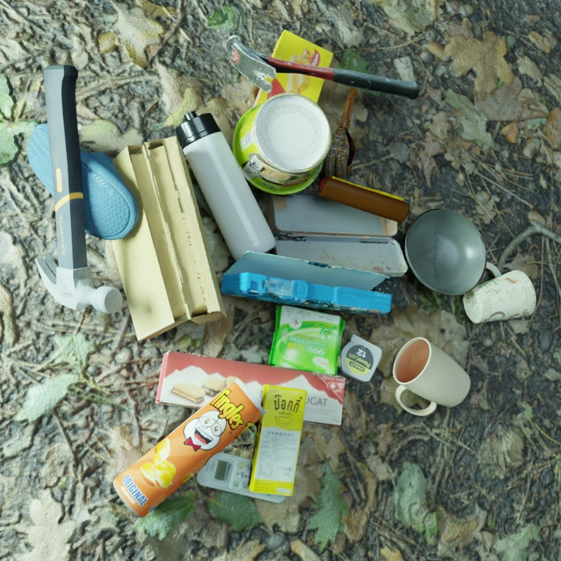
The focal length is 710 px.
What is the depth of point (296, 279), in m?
1.027
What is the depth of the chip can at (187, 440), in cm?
95.8
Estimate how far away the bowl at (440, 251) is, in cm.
119.4
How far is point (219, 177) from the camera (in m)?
1.042
